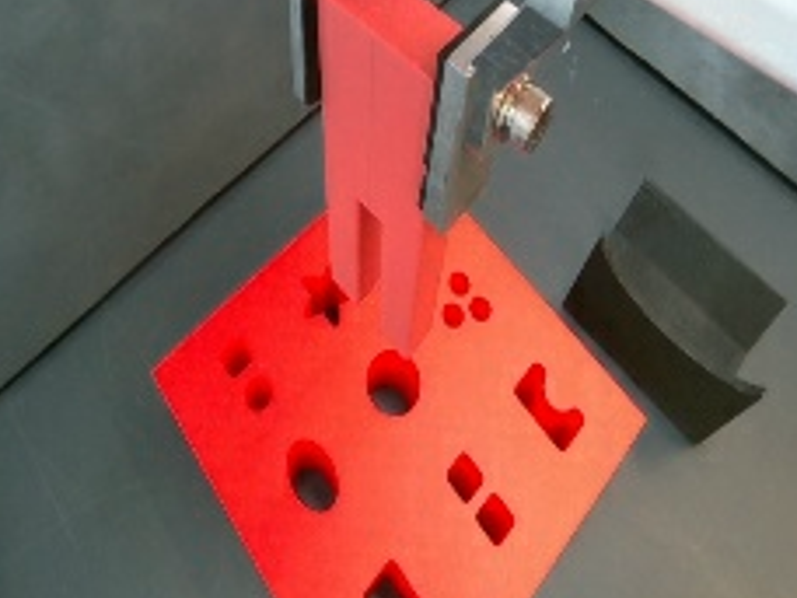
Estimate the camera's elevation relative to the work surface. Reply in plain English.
It's 39 cm up.
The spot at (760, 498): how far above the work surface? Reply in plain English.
Its height is 0 cm.
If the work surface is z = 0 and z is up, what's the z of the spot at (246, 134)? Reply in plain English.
Its height is 2 cm.
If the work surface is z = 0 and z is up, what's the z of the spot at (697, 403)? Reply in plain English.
It's 3 cm up.
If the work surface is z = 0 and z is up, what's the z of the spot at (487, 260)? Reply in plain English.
Its height is 5 cm.
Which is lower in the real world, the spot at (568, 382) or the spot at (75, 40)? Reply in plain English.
It's the spot at (568, 382).
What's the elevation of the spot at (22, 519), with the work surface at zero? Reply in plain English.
It's 0 cm up.
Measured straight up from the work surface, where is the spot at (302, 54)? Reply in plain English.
Its height is 29 cm.
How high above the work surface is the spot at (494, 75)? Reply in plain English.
Its height is 31 cm.
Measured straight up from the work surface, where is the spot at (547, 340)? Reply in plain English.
It's 5 cm up.
